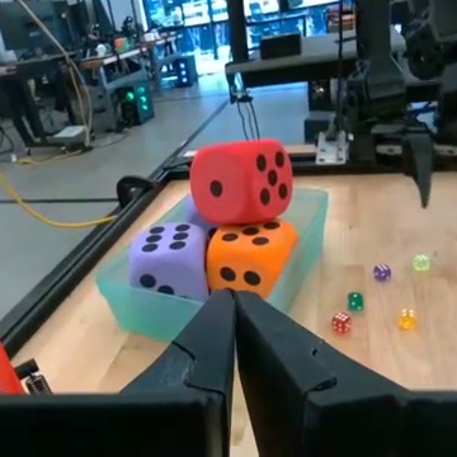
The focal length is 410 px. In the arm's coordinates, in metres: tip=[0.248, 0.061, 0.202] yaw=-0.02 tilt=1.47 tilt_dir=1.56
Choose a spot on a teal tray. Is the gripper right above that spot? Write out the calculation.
Teal tray: pixel (152, 312)
Going straight down, the gripper lands: below the image
Gap right in the image ~ -0.074 m
Gap up in the image ~ 0.225 m
Image right, in the arm's axes = (cos(yaw), sin(yaw)) = (cos(-0.02), sin(-0.02)) = (1.000, -0.020)
Image up, in the arm's axes = (-sin(yaw), cos(yaw)) = (0.020, 1.000)
Move = gap right * image right + gap up * image up = -0.074 * (1.000, -0.020) + 0.225 * (0.020, 1.000) = (-0.069, 0.226) m
Target = tip + move = (0.248, 0.061) + (-0.069, 0.226) = (0.179, 0.287) m
Length of the move = sqrt((-0.069)**2 + 0.226**2) = 0.236 m
Lined up (within 0.02 m)? 0.236 >= 0.02, so no
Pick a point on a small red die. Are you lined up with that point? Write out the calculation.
Small red die: pixel (340, 321)
Going straight down, the gripper lands: below the image
Gap right in the image ~ 0.099 m
Gap up in the image ~ 0.219 m
Image right, in the arm's axes = (cos(yaw), sin(yaw)) = (cos(-0.02), sin(-0.02)) = (1.000, -0.020)
Image up, in the arm's axes = (-sin(yaw), cos(yaw)) = (0.020, 1.000)
Move = gap right * image right + gap up * image up = 0.099 * (1.000, -0.020) + 0.219 * (0.020, 1.000) = (0.103, 0.217) m
Target = tip + move = (0.248, 0.061) + (0.103, 0.217) = (0.351, 0.278) m
Length of the move = sqrt(0.103**2 + 0.217**2) = 0.240 m
Lined up (within 0.02 m)? 0.240 >= 0.02, so no
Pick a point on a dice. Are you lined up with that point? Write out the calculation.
Dice: pixel (166, 253)
Going straight down, the gripper lands: below the image
Gap right in the image ~ -0.055 m
Gap up in the image ~ 0.261 m
Image right, in the arm's axes = (cos(yaw), sin(yaw)) = (cos(-0.02), sin(-0.02)) = (1.000, -0.020)
Image up, in the arm's axes = (-sin(yaw), cos(yaw)) = (0.020, 1.000)
Move = gap right * image right + gap up * image up = -0.055 * (1.000, -0.020) + 0.261 * (0.020, 1.000) = (-0.050, 0.262) m
Target = tip + move = (0.248, 0.061) + (-0.050, 0.262) = (0.198, 0.323) m
Length of the move = sqrt((-0.050)**2 + 0.262**2) = 0.267 m
Lined up (within 0.02 m)? 0.267 >= 0.02, so no
